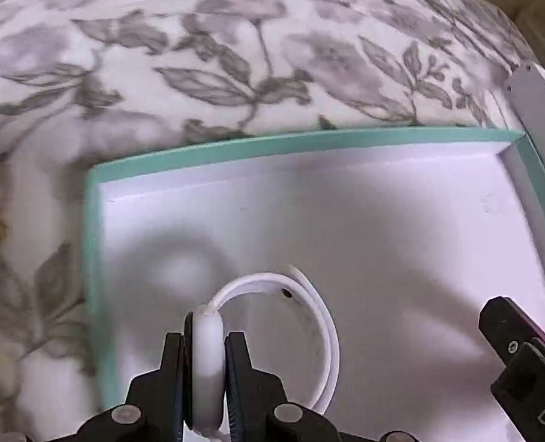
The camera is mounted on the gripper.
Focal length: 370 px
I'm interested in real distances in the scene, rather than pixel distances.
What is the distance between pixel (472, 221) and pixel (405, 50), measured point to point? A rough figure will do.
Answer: 15cm
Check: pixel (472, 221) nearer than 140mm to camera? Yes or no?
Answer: no
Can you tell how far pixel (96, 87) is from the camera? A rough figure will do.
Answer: 19cm
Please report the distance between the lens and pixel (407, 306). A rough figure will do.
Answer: 18cm
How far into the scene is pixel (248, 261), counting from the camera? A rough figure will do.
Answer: 17cm
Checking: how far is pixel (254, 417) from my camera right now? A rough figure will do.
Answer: 8cm
